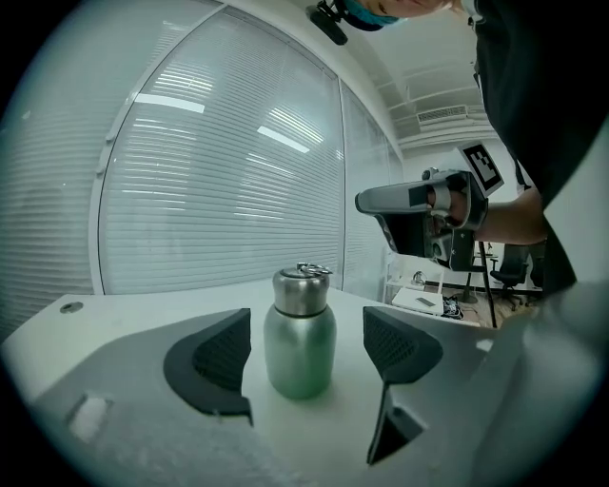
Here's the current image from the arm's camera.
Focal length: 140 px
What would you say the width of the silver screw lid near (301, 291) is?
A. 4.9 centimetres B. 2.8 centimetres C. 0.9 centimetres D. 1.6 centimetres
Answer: A
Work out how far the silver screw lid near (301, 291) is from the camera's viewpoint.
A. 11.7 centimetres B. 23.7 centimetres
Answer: A
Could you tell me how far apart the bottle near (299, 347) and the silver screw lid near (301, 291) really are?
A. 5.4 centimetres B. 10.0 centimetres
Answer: A
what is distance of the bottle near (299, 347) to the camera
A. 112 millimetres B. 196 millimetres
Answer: A
